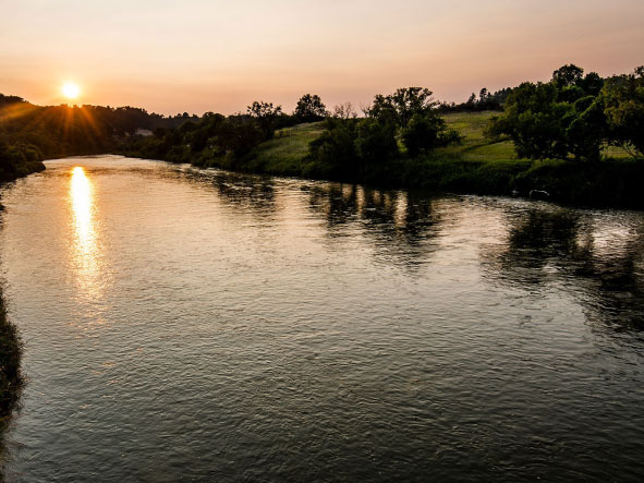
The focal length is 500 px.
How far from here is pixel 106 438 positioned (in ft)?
44.7

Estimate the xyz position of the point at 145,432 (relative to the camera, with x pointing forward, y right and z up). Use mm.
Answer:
(14002, -5017, -5415)

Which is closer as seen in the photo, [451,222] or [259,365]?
[259,365]

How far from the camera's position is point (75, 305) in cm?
2442

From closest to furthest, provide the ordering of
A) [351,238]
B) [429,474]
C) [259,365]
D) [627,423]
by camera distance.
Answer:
[429,474] → [627,423] → [259,365] → [351,238]

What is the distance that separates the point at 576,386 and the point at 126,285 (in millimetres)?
22313

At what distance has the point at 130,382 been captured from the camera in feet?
55.2

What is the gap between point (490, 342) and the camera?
20769 mm

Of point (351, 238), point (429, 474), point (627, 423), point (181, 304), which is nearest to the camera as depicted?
point (429, 474)

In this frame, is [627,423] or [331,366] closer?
[627,423]

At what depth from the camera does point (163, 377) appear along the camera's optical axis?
17.3 m

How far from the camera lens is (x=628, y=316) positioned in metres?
23.8

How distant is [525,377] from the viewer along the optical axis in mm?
17822

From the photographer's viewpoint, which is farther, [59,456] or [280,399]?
[280,399]

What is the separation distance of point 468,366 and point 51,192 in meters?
73.9

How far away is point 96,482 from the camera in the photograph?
11.9 meters

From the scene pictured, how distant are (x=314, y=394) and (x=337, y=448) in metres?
2.95

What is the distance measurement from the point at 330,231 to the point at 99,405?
30289mm

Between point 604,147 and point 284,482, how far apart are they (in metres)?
59.8

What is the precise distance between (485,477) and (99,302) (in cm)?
1989

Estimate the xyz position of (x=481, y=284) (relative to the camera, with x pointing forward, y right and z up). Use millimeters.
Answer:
(28770, 8915, -2392)

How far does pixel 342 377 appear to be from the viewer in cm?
1753

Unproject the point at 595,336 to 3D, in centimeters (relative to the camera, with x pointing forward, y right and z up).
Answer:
(2161, 1139, -396)
